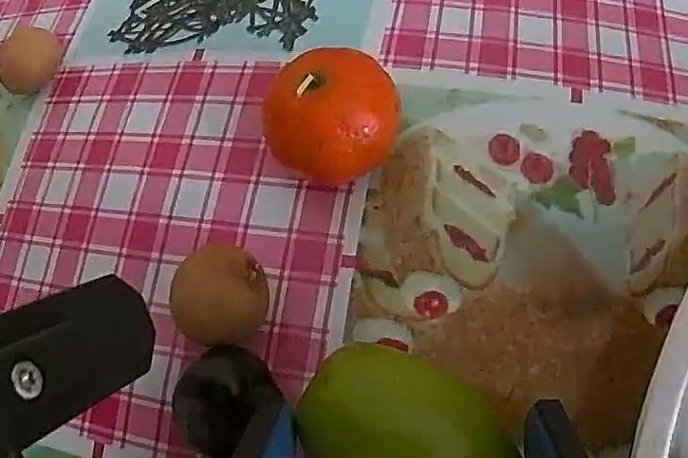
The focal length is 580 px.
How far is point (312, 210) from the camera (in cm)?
16.4
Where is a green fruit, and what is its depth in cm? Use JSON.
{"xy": [395, 433], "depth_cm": 11.5}
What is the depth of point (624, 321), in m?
0.151
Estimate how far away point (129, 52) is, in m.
0.185
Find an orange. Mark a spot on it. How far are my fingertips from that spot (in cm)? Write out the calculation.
Where the fingertips would meet: at (410, 426), depth ~ 12.9 cm
Orange: at (331, 112), depth ~ 14.0 cm
Forward = object depth - fingertip depth = 14.0 - 12.9 = 1.1 cm
Right of the fingertips ~ -1.9 cm
Down from the fingertips ~ -7.5 cm
Distance = sqrt(forward**2 + right**2 + down**2) = sqrt(1.1**2 + (-1.9)**2 + (-7.5)**2) = 7.8 cm
